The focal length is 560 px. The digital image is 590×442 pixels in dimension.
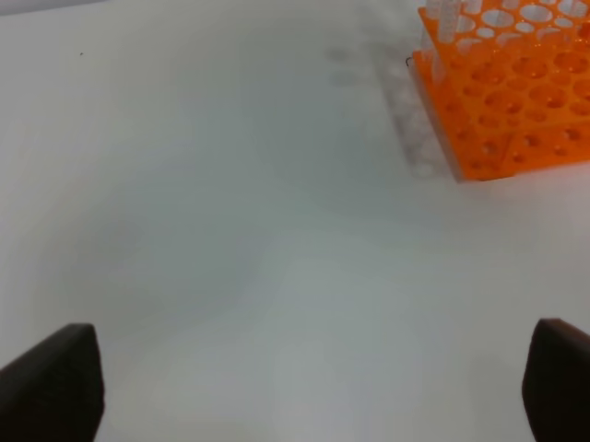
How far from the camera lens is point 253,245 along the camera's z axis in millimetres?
394

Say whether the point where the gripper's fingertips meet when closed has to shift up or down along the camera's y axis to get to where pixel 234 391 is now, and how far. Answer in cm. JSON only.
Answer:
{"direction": "down", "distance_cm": 6.8}

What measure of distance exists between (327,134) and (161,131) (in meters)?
0.139

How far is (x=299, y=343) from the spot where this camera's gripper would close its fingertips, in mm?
227

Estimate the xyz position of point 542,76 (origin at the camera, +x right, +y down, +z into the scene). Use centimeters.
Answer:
(17.8, -10.8, 41.5)

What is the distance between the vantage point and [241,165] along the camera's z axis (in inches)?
17.42

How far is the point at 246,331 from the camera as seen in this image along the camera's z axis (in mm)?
353

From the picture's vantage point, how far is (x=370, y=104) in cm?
48.3

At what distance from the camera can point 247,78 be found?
1.671 ft

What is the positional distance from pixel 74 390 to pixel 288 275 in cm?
27.0

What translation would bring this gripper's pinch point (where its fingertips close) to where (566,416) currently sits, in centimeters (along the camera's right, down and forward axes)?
(4.8, 0.7, -1.5)

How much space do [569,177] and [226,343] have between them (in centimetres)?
28.4

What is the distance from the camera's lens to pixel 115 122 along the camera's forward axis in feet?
1.562

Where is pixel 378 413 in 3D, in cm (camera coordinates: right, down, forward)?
(4.4, 10.8, 31.9)

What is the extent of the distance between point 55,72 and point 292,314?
33.6cm

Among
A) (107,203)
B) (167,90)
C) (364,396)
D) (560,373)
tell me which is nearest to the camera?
(560,373)

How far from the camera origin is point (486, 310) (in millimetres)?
359

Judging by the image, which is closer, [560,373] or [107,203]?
[560,373]

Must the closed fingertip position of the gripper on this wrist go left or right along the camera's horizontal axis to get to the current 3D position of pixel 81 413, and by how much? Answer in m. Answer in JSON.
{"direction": "left", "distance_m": 0.048}

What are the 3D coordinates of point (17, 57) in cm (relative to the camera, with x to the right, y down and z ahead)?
(-26.7, -15.8, 53.4)

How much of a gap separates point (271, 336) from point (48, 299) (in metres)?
0.150

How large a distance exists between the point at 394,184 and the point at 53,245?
25.1cm

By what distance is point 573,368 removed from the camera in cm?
10.5

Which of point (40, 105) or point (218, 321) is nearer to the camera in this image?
point (218, 321)

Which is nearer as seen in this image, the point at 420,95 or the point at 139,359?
the point at 139,359

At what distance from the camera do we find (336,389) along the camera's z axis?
328 mm

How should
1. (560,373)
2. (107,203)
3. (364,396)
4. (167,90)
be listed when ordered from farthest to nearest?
(167,90) > (107,203) > (364,396) > (560,373)
